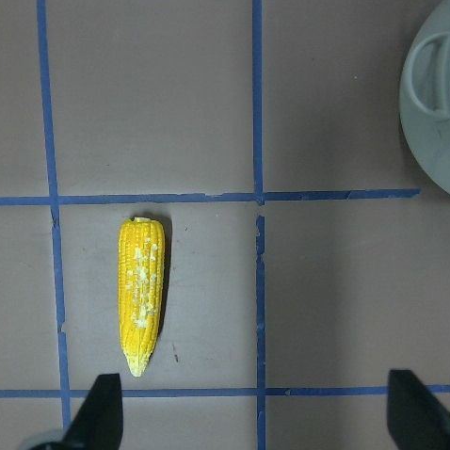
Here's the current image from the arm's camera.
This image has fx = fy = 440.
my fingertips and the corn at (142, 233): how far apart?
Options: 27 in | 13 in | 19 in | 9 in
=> 13 in
